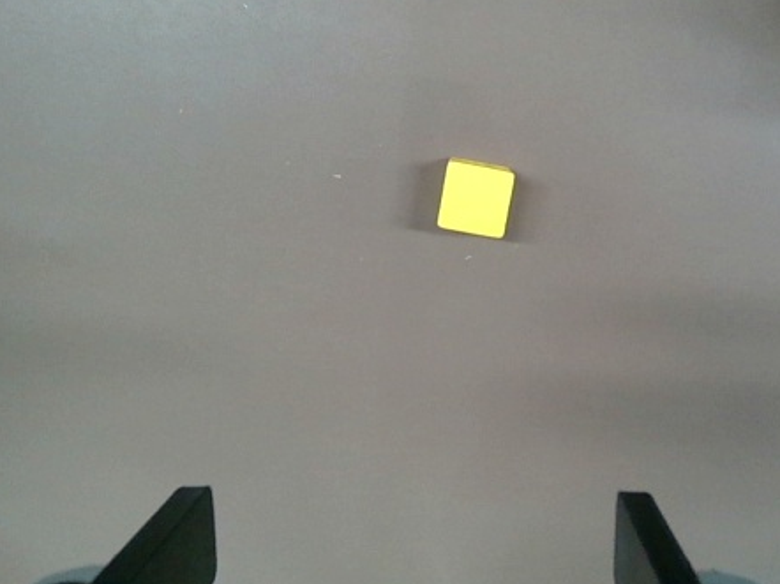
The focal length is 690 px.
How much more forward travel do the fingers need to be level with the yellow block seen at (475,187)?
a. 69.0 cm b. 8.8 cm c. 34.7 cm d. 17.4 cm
c
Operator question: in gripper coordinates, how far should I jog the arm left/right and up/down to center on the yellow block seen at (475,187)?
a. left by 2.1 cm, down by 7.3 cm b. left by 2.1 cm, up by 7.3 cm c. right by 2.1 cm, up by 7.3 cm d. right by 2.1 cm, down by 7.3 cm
c
